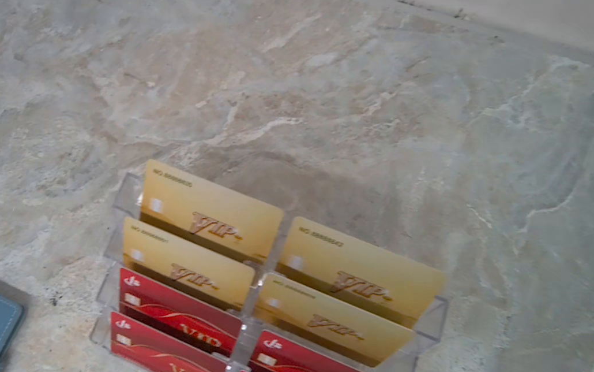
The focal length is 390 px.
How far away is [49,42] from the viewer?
14.63 inches

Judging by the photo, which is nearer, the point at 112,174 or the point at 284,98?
the point at 112,174

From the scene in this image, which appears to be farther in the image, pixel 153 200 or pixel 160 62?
pixel 160 62

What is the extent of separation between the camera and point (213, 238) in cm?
23.6

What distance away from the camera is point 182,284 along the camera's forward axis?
241mm

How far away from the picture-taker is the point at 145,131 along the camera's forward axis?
1.153 ft

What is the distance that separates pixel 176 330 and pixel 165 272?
42 millimetres

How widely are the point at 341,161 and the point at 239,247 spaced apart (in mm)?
169

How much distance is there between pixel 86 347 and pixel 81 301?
35 millimetres

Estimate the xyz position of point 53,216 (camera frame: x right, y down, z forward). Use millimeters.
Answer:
(-213, 24, 301)

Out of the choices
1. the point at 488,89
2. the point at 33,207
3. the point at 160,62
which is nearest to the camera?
the point at 33,207

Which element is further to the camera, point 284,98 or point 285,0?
point 285,0

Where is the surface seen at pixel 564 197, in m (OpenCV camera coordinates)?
(0.228, 0.013, 0.407)

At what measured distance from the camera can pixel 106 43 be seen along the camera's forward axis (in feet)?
1.26

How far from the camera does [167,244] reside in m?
0.23

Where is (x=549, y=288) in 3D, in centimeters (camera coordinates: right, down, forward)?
(20.0, 8.2, 36.7)

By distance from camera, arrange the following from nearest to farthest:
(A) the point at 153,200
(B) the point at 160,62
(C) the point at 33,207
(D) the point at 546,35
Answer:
(A) the point at 153,200 < (C) the point at 33,207 < (B) the point at 160,62 < (D) the point at 546,35

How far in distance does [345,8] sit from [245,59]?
12.5cm

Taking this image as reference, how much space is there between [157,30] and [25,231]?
0.763ft

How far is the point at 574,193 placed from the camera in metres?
0.41

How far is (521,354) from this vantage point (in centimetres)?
33.9

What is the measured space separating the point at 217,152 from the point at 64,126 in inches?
5.84

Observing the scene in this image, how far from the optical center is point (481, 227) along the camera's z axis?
1.242ft
